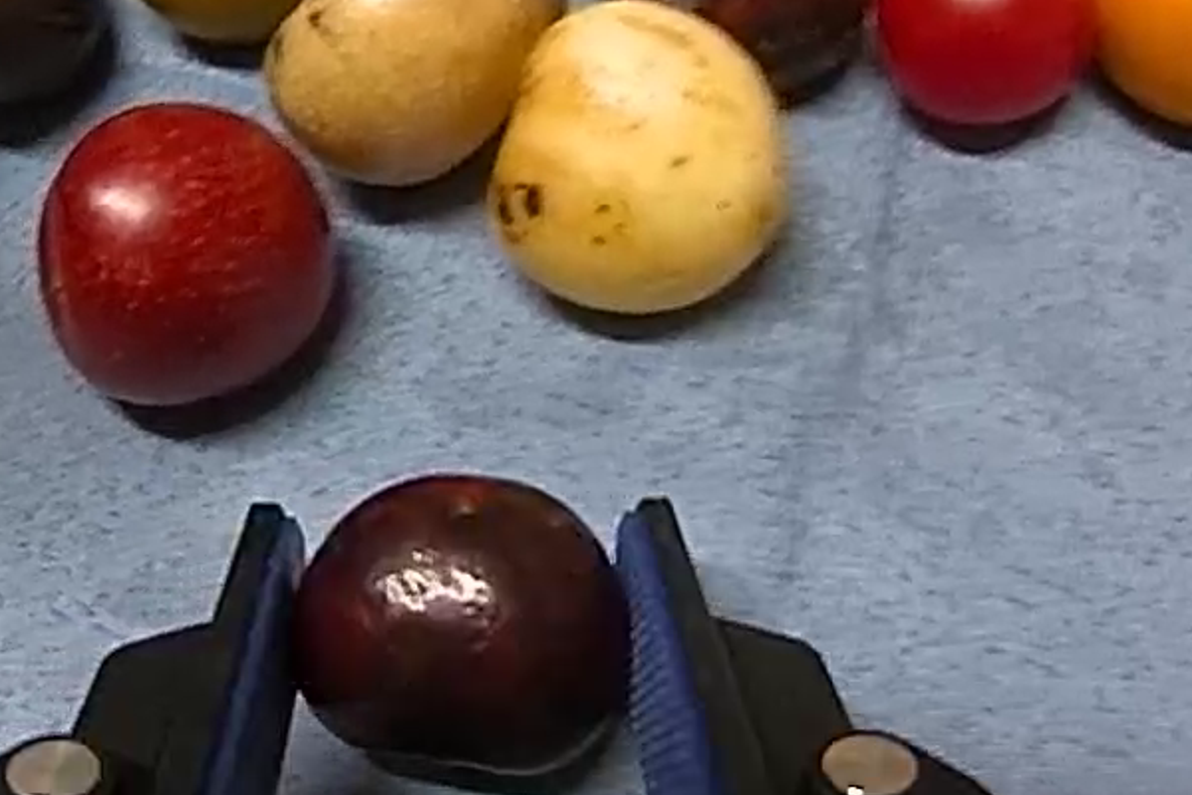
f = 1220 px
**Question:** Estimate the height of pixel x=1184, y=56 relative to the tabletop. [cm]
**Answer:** 1.7

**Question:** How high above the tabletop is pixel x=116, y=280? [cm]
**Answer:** 2.6

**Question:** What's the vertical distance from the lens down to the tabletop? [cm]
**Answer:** 13.1

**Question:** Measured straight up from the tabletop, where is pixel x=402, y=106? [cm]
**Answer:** 2.2

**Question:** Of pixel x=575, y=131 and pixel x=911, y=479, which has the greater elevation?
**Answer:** pixel x=575, y=131

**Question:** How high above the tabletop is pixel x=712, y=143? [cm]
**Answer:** 2.5

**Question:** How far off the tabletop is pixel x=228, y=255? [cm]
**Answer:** 2.5

